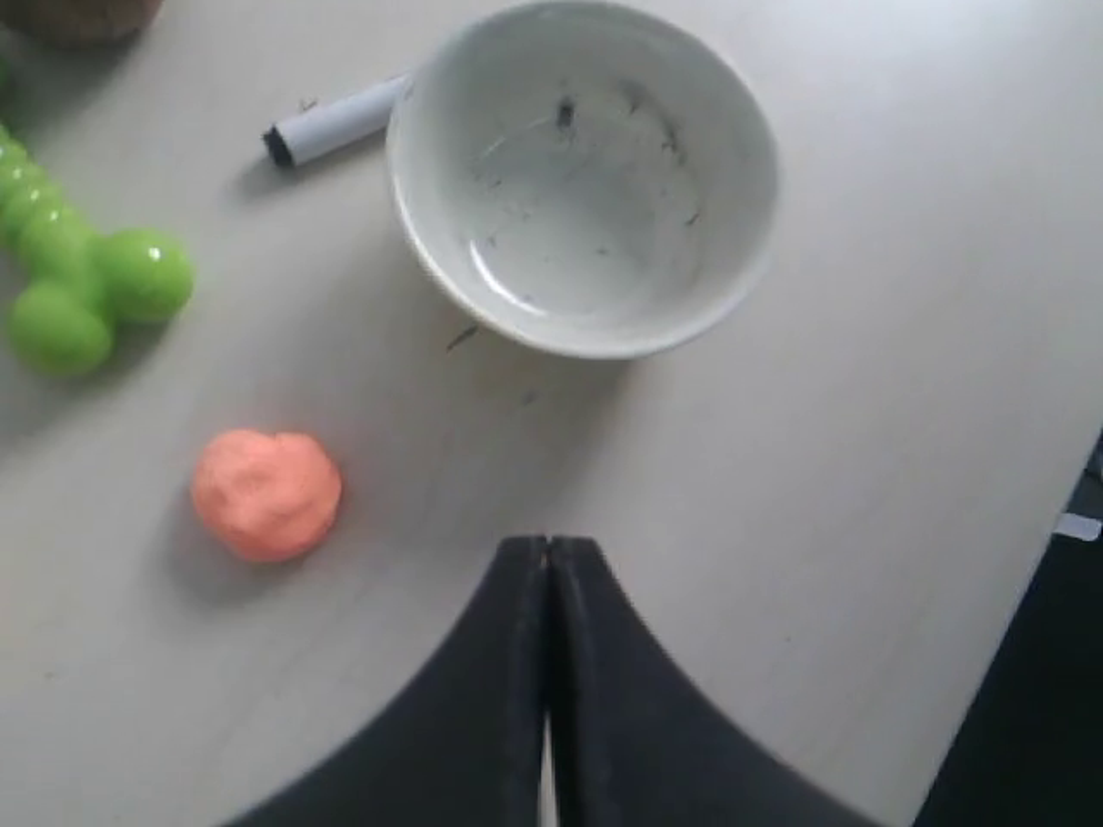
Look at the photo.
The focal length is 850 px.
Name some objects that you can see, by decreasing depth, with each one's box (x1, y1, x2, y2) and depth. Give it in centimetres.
- white bowl: [388, 2, 777, 358]; 31.3 cm
- white marker: [264, 76, 408, 167]; 29.7 cm
- green bone toy: [0, 127, 193, 376]; 26.1 cm
- orange clay ball: [191, 429, 343, 563]; 25.8 cm

